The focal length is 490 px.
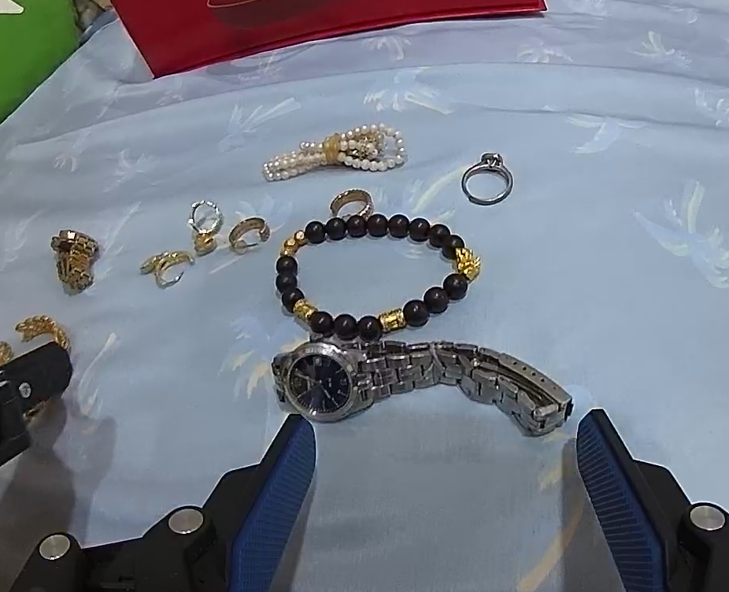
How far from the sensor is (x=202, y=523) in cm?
7.7

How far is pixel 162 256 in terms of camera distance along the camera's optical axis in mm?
206

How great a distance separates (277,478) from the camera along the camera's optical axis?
3.74 inches

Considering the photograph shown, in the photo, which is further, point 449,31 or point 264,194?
point 449,31

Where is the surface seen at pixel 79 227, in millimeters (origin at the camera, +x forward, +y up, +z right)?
(249, 39, -169)

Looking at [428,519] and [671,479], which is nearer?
[671,479]

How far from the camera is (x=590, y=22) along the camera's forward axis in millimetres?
278

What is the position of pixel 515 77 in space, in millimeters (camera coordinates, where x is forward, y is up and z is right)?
(234, 118, 77)

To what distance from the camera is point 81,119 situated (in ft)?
1.21

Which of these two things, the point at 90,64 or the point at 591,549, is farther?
the point at 90,64

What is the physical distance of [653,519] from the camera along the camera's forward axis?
66mm

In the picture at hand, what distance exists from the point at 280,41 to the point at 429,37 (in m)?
0.12

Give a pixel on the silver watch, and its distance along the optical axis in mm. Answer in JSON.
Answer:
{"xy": [383, 382], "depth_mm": 141}

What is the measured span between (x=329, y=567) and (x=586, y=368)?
0.09 m

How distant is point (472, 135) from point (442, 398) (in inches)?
5.02

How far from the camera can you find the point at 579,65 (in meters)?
0.24

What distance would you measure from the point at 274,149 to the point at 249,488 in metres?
0.19

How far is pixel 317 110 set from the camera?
0.25 m
